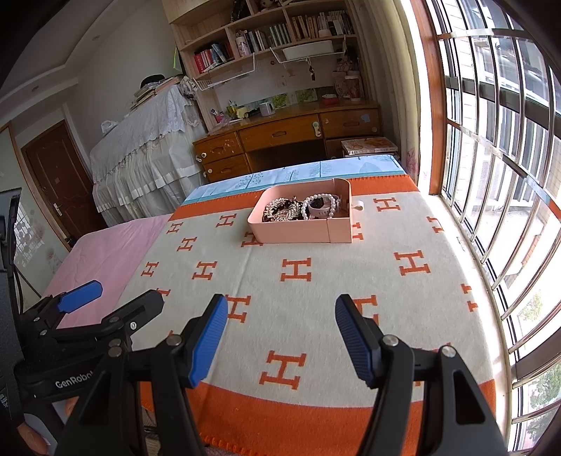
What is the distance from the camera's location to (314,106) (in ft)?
3.611

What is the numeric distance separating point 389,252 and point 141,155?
1759 millimetres

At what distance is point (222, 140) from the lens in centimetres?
120.6

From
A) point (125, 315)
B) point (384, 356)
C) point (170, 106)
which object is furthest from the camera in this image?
point (170, 106)

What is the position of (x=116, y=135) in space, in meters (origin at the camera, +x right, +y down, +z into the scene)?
(-1.533, -0.991, 1.368)

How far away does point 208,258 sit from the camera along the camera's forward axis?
39.6cm

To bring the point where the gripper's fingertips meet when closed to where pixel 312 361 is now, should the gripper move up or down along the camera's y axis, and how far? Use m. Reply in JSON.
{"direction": "down", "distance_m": 0.098}

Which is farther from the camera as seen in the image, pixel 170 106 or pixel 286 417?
pixel 170 106

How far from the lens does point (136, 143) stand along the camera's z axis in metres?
1.306

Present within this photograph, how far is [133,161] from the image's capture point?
4.432 ft

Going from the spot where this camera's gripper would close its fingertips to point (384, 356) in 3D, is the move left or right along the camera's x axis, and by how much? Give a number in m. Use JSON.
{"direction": "right", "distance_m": 0.038}

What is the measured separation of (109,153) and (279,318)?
2.245m

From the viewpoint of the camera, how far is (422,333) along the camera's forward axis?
0.192 meters

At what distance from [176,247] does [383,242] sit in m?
0.429

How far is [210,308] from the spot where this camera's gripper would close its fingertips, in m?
0.046

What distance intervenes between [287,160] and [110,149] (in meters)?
1.718

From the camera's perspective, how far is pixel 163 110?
1.169 m

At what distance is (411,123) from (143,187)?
1778 millimetres

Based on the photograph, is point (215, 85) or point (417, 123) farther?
point (215, 85)

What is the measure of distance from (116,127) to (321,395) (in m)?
2.340

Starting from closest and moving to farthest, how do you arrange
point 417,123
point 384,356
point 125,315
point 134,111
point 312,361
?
point 384,356 → point 125,315 → point 312,361 → point 417,123 → point 134,111

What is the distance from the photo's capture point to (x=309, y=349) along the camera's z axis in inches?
8.85

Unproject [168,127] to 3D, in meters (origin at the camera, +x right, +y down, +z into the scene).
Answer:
(-0.789, -0.801, 1.199)

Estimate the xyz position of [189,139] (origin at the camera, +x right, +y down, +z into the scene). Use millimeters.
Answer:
(-661, -737, 1326)

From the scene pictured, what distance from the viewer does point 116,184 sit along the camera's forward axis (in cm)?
147.2

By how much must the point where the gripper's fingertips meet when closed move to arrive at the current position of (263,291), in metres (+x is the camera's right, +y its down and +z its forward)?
(-0.026, 0.036, 0.177)

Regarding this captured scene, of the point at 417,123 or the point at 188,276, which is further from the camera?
the point at 417,123
